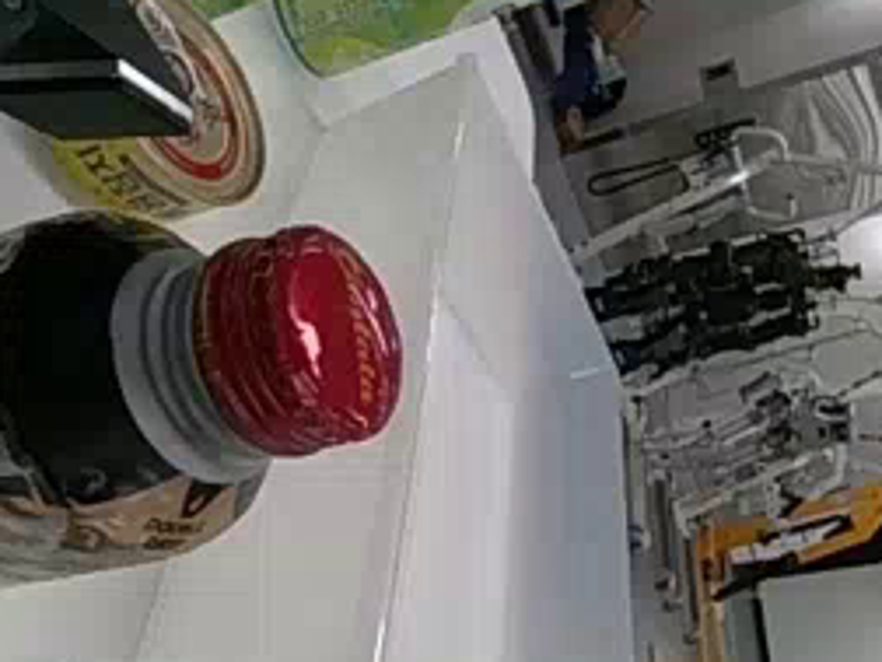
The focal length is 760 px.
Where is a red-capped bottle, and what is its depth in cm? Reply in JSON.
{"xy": [138, 366], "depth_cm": 11.1}
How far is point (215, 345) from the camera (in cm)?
11.1
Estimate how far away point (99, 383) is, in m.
0.111
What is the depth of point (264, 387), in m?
0.110
